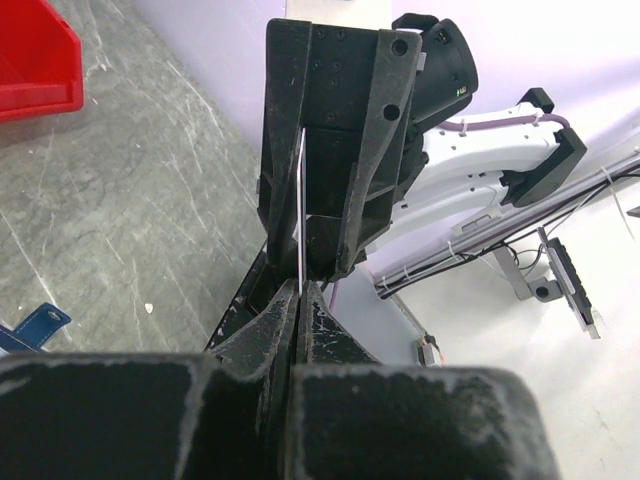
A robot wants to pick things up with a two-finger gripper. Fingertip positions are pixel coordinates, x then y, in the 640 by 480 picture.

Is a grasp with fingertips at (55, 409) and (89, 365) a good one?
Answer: No

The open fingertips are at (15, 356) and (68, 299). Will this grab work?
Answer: Yes

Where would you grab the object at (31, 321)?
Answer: [[14, 351], [65, 300]]

